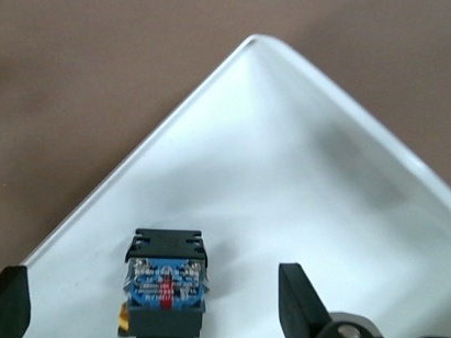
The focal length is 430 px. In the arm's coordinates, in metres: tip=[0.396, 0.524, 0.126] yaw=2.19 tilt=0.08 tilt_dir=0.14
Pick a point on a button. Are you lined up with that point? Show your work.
Button: at (165, 291)
Spot straight below the gripper: (159, 238)
Offset right in the picture ~ 0.004 m
Offset up in the picture ~ -0.017 m
Picture right, in the arm's axes = (cos(yaw), sin(yaw)) = (cos(2.19), sin(2.19)) = (-0.580, 0.814)
Picture up, in the arm's axes = (-sin(yaw), cos(yaw)) = (-0.814, -0.580)
Move = offset right * picture right + offset up * picture up = 0.004 * (-0.580, 0.814) + (-0.017) * (-0.814, -0.580) = (0.012, 0.013) m
Target = tip + move = (0.396, 0.524) + (0.012, 0.013) = (0.408, 0.537) m
Length of the move = sqrt(0.012**2 + 0.013**2) = 0.018 m
Lined up (within 0.02 m)? 0.018 < 0.02, so yes
